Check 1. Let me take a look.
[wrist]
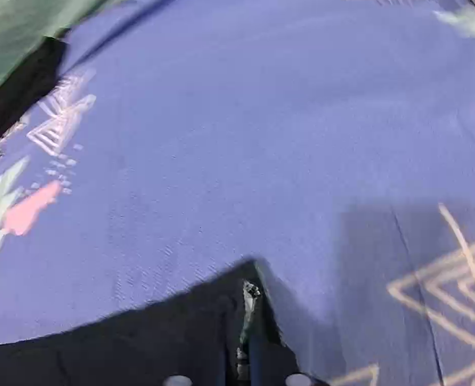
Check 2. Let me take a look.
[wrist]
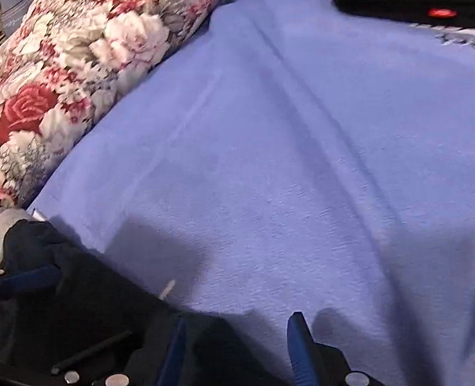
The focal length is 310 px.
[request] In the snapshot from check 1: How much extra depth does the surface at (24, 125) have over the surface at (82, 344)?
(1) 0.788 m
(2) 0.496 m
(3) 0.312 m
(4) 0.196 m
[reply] 4
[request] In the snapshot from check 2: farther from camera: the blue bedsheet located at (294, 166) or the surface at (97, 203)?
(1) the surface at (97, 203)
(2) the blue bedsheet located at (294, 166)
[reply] 1
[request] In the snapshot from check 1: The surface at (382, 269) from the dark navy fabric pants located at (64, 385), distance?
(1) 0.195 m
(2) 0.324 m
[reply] 1
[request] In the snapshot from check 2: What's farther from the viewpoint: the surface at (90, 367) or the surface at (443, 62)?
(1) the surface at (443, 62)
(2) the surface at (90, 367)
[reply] 1
